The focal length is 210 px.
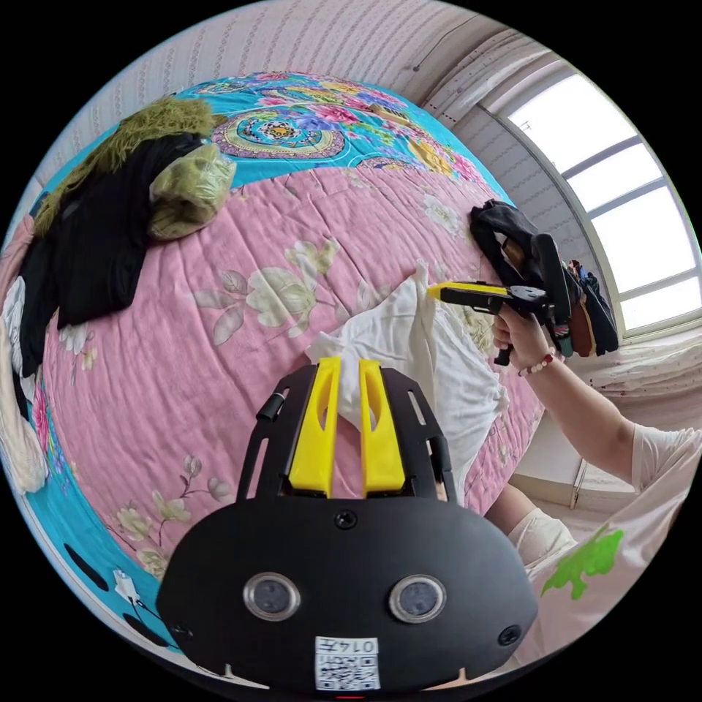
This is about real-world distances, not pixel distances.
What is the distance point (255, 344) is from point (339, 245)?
0.200 metres

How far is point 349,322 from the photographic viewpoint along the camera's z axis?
28.0 cm

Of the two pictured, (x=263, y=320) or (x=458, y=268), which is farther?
(x=458, y=268)

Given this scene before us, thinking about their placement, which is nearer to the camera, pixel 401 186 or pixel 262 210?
pixel 262 210

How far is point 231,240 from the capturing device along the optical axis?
0.240m

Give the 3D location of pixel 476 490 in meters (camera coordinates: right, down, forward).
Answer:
(0.270, 0.290, 0.344)

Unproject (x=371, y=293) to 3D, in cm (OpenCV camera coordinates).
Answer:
(3.0, -10.1, 31.4)

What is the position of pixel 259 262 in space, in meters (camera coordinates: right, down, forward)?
(-0.129, -0.132, 0.250)

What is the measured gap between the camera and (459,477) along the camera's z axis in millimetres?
318

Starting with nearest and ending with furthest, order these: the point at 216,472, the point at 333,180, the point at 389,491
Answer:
1. the point at 389,491
2. the point at 216,472
3. the point at 333,180

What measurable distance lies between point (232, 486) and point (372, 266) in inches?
14.74

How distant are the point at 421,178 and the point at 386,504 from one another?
0.698m

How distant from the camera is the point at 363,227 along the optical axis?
32.2 cm

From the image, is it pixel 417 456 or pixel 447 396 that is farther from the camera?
pixel 447 396

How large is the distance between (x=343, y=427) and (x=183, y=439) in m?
0.206

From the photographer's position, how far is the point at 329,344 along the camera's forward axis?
10.02 inches

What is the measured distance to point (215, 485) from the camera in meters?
0.188

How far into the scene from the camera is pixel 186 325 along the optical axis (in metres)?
0.205

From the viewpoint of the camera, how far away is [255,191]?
25.9 centimetres

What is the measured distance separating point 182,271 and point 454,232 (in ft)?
1.857

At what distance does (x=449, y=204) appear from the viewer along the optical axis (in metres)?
0.446

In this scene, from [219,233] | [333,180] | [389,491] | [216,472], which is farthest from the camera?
[333,180]

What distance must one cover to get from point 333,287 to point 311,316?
56mm
